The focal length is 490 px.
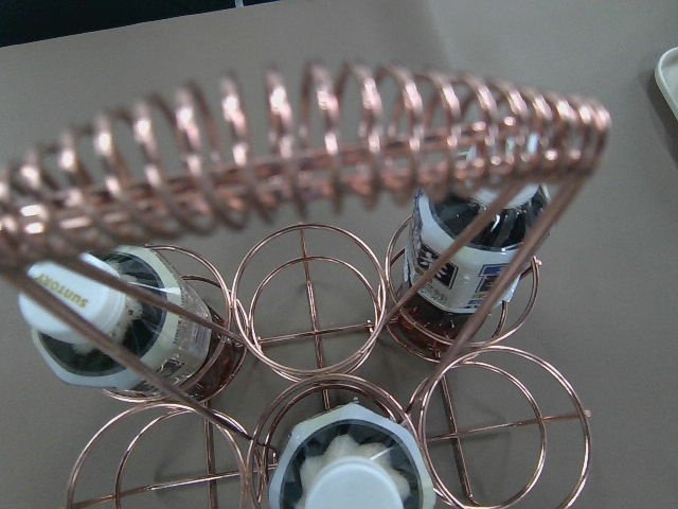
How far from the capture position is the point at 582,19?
0.496 m

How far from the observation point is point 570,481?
0.346m

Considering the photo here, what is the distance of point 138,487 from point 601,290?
0.379 metres

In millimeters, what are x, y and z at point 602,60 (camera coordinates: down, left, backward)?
(-191, -255, -477)

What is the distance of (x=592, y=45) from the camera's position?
484 mm

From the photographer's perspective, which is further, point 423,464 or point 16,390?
point 16,390

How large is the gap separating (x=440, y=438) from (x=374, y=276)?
0.429ft

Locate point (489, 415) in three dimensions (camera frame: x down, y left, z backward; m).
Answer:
(0.116, -0.111, -0.362)

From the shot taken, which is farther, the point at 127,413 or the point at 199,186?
the point at 127,413

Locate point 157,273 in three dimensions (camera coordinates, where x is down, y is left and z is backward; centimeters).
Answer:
(0.7, 8.0, -21.6)

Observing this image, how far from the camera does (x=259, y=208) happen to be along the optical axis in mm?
97

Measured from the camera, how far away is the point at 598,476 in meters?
0.348

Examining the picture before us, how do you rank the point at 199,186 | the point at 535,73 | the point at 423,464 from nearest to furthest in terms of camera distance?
the point at 199,186 < the point at 423,464 < the point at 535,73

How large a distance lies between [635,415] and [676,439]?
0.106ft

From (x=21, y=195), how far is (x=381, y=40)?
1.470ft

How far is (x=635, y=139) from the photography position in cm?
44.6

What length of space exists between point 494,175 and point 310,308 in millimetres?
284

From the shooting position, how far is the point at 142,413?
359 millimetres

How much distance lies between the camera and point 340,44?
1.575ft

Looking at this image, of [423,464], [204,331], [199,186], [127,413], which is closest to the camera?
[199,186]

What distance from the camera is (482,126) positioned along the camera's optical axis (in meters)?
0.134

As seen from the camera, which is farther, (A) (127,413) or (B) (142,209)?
(A) (127,413)

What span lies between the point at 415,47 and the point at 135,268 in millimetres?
376
